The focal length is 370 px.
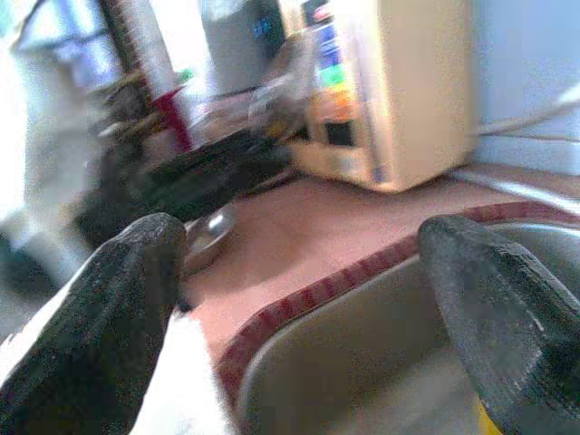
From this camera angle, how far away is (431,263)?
9.3cm

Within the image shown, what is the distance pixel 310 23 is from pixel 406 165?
18.9 cm

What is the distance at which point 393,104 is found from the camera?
347 millimetres

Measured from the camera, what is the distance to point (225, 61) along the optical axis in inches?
19.78

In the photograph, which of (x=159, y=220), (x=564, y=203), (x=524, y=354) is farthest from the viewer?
(x=564, y=203)

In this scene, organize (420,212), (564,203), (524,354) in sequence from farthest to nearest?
(420,212) → (564,203) → (524,354)

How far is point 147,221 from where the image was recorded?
8.9 centimetres

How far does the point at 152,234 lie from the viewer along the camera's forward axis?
8.2cm

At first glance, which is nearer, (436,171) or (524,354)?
(524,354)

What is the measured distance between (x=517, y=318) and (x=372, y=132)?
33.3cm

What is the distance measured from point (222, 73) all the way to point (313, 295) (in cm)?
35.3

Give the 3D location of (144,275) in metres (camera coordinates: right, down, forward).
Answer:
(-0.029, 0.013, 0.073)

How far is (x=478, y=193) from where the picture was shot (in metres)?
0.38

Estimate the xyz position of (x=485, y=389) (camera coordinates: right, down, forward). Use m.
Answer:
(0.039, 0.035, 0.071)

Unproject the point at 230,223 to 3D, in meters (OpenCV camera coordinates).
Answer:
(-0.063, 0.013, 0.405)

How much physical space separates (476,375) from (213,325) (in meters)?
0.24

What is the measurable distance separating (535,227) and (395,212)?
0.13 meters

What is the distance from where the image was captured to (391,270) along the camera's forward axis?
31.7 centimetres

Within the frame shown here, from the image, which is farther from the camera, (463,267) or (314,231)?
(314,231)

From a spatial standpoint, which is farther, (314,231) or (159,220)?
(314,231)

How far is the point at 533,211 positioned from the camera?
0.33m

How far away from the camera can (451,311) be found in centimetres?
8.3

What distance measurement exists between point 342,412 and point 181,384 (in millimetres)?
190
